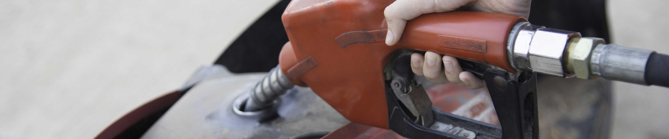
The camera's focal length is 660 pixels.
I need the actual distance from the flexible metal hose sleeve at (620,63) to the silver metal fitting at (538,49), not the on-screen one. Reply in plain English.
Answer:
I get 7.6 cm.
What's the range from the camera to the flexible metal hose sleeve at (620,63)? Reply in plain English.
Answer:
59.9 cm or so.
Measure how far pixel (315,14) and pixel (446,34) are from each other. Reply in plain English.
Answer:
That's roughly 16.8 cm.
Where along the depth axis is the silver metal fitting at (538,49), counting from the camera? Reply in plain English.
Answer:
About 64.4 cm.
Under 40 cm from the camera, pixel (415,109)? Write 1 for yes and 0 for no.
Answer:
0
Which is the more faraway one, pixel (446,34) or pixel (394,101)? Reply in plain English.
Answer:
Pixel (394,101), it's more distant.
Is pixel (315,14) nearer than 59 cm to the camera or not? Write 1 for yes and 0 for no.
Answer:
0
Tell me the distance between pixel (415,109) and pixel (394,101). Reply in plain English.
Answer:
Looks like 2.9 cm.
